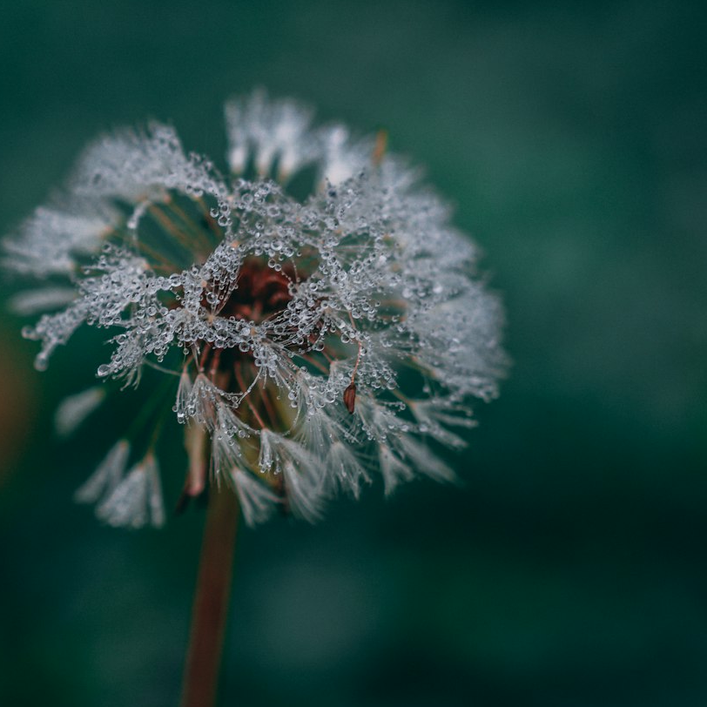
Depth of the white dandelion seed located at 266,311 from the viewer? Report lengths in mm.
Roughly 91 millimeters
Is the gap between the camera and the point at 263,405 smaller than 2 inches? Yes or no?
No
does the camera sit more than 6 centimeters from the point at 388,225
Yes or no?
Yes
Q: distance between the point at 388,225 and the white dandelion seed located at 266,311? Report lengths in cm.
Roughly 1.3 centimeters
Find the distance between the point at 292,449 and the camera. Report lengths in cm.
Roughly 8.8 centimeters
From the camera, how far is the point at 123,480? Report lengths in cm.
Roughly 9.9 centimeters
